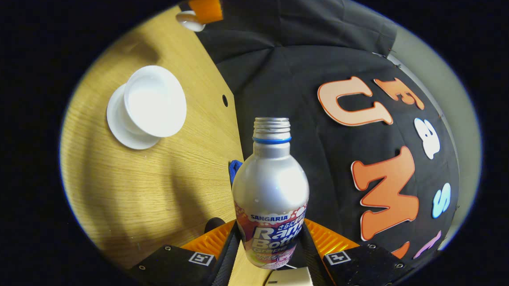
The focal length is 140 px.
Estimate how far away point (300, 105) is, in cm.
55.6
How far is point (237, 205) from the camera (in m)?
0.095
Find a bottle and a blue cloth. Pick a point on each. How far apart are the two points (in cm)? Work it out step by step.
Bottle: pixel (269, 189), depth ≈ 8.5 cm
Blue cloth: pixel (234, 164), depth ≈ 44.9 cm
Gap in the image plane ≈ 10.9 cm
Depth gap = 44.9 - 8.5 = 36.4 cm
Distance = √(gap in the image plane² + depth gap²) = √(10.9² + 36.4²) = 38.0 cm
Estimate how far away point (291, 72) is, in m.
0.610
